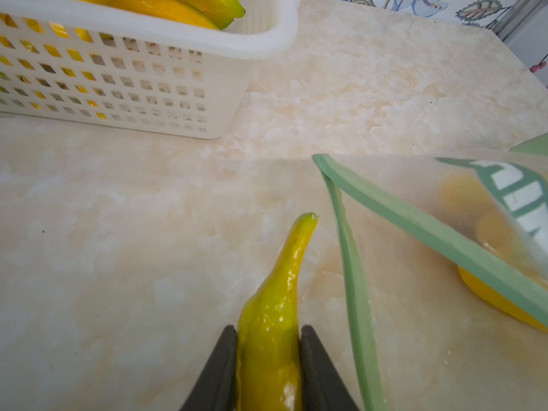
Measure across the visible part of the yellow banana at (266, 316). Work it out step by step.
Real size ≈ 2.1 cm
Edge pixels: (240, 315), (297, 319)
Size in pixels = √((297 - 240)² + (319 - 315)²) = 57 px
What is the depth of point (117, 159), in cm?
18.5
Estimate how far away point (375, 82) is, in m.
0.313
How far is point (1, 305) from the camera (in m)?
0.132
